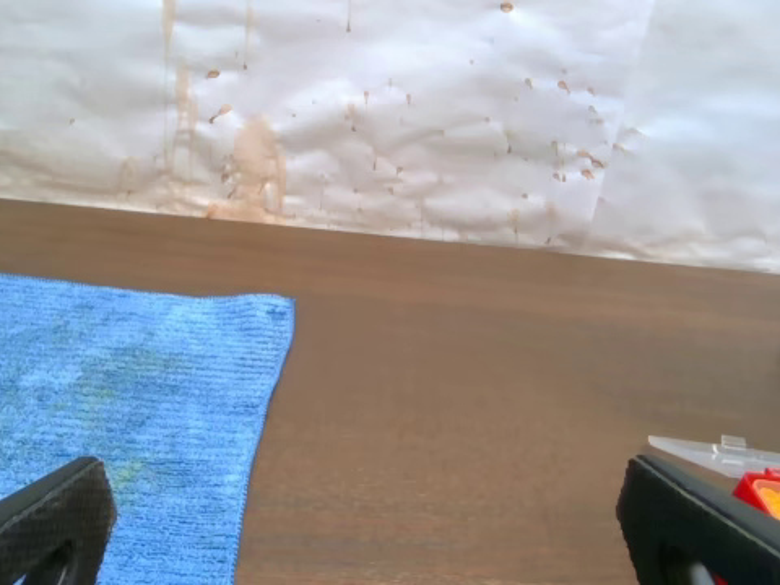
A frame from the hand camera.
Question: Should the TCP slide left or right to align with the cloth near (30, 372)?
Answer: left

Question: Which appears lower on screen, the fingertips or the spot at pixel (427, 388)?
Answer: the fingertips

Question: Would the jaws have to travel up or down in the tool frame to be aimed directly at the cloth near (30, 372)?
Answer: down

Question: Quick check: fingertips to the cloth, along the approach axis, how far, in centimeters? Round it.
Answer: 21

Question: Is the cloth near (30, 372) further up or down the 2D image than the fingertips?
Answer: up

